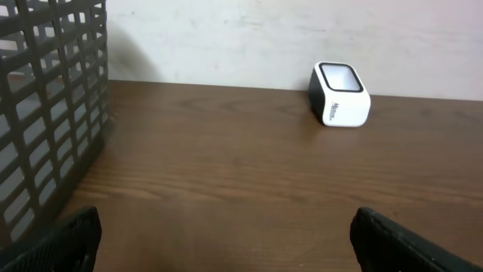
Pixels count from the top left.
The approach-axis offset between the TCP and the grey basket at x=34, y=55 is 5.1 inches.
To point right at the grey basket at x=34, y=55, the image-frame shift for the gripper is up.
Aligning the TCP with the grey basket at x=34, y=55 requires a shift to the left.
